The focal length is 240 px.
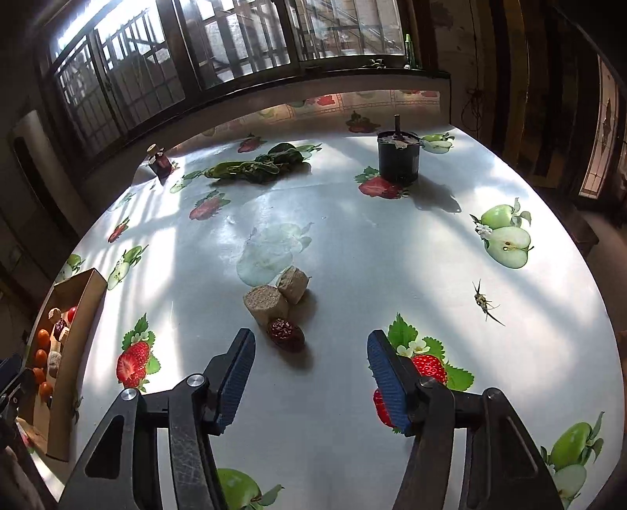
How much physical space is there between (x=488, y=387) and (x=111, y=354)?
371mm

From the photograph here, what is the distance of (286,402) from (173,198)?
1.450ft

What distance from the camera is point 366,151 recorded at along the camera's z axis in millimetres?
378

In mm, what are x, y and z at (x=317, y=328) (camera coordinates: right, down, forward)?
(6, 45, 186)

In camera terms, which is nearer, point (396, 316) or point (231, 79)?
point (396, 316)

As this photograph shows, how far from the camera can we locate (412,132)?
414 millimetres

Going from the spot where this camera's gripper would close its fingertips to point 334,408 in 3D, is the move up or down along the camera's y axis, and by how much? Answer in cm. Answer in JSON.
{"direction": "down", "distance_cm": 5.6}

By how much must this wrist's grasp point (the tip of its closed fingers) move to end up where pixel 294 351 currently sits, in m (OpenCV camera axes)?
(-0.012, 0.024, 0.046)

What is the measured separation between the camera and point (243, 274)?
9.39 inches

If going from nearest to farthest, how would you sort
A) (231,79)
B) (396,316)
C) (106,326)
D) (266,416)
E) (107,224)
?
1. (266,416)
2. (396,316)
3. (106,326)
4. (107,224)
5. (231,79)

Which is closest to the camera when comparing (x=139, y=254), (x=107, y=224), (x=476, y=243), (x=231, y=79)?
(x=476, y=243)

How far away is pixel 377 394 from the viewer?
143mm

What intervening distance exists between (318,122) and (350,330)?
19.73 inches

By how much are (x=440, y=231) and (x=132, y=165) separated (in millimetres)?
1812

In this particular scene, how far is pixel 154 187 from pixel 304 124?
1.362 ft

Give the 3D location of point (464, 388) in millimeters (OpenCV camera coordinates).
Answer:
(109, 82, 128)

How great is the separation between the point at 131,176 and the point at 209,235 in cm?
162.9

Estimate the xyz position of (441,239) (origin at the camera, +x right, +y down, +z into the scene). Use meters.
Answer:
(0.135, -0.032, 0.219)

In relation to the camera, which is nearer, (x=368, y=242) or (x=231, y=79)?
(x=368, y=242)

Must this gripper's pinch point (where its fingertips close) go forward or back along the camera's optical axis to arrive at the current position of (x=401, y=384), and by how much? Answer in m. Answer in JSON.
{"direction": "back", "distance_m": 0.055}

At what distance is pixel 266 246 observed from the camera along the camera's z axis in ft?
0.852

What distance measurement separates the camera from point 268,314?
18.1 centimetres

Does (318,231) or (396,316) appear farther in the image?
(318,231)

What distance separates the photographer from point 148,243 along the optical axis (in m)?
0.327

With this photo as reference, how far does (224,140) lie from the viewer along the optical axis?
55.2 centimetres

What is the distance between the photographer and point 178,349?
0.194m

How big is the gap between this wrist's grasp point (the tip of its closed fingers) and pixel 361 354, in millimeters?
56
